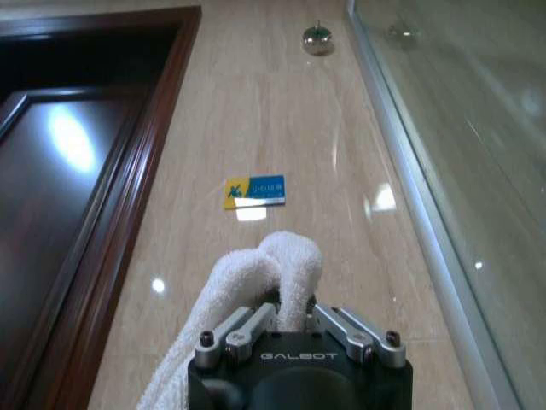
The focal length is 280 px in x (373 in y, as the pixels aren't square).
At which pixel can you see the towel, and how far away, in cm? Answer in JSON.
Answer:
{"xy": [273, 269], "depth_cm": 19.7}

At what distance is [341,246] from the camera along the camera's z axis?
0.474 m

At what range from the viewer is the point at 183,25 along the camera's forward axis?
960mm

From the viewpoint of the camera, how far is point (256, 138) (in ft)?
2.103

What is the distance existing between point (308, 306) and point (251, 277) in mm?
42

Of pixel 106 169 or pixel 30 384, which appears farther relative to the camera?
pixel 106 169

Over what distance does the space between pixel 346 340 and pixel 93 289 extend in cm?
45.0

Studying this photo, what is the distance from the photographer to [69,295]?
0.560 metres

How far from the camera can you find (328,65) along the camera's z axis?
0.797m

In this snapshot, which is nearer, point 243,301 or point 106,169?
point 243,301

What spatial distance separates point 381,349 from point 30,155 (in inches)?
40.75

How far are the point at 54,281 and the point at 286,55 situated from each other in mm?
738

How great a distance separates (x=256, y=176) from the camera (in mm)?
576

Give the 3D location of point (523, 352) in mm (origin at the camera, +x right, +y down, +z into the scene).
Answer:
(286, 123, 315)

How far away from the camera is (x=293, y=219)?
0.510 metres

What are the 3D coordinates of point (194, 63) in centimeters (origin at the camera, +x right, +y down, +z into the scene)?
(-24.7, -33.7, 84.6)

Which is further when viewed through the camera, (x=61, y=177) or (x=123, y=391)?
(x=61, y=177)

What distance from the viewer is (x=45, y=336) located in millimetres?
523
